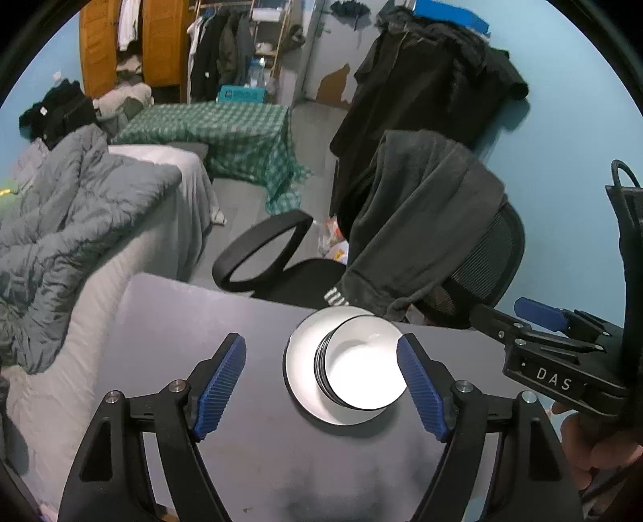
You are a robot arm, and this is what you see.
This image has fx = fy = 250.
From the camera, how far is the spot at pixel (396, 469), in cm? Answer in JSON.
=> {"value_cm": 28.8}
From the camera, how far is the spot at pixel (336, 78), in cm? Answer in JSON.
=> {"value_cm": 210.1}
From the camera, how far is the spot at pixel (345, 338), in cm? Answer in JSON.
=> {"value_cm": 29.6}
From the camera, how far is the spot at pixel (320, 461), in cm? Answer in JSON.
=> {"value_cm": 28.2}
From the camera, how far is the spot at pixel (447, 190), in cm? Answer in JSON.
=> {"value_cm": 43.8}
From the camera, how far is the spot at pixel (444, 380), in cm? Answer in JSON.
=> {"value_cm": 8.4}
